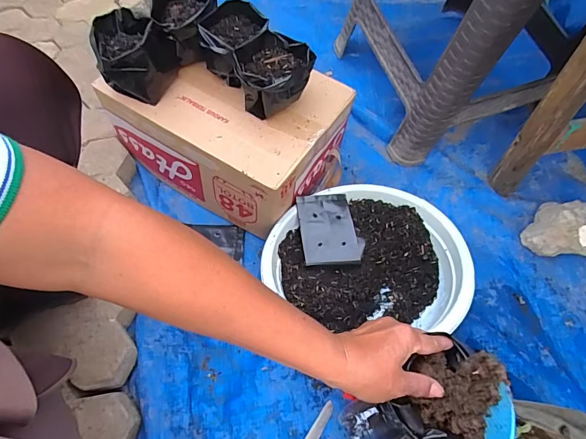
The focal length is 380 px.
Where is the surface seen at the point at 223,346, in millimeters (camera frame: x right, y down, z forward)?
(-113, 206, 623)

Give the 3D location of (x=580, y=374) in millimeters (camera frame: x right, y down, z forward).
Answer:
(466, 251, 619)

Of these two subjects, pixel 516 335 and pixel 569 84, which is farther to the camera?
pixel 516 335

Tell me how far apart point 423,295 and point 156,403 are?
446 millimetres

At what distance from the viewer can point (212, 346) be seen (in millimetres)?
623

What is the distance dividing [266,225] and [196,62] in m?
0.303

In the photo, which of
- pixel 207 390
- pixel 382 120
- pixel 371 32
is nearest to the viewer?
pixel 207 390

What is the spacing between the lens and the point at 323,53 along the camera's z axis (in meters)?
0.914

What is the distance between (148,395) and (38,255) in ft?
1.406

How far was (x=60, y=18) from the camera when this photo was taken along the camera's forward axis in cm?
96.7

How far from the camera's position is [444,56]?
1.934 ft

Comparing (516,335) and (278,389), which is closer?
(278,389)

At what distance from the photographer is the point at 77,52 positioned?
931 millimetres

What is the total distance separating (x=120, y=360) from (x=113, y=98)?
405 millimetres

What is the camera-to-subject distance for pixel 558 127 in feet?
1.973

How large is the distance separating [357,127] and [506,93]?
11.42 inches

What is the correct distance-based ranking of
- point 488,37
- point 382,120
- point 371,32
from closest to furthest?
point 488,37, point 371,32, point 382,120

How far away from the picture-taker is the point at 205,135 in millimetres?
592

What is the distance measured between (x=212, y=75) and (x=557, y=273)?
0.707 m

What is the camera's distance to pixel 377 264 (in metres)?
0.662

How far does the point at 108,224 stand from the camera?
0.231 metres

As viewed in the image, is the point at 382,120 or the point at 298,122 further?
the point at 382,120

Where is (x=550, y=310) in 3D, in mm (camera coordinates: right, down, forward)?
(441, 157, 656)
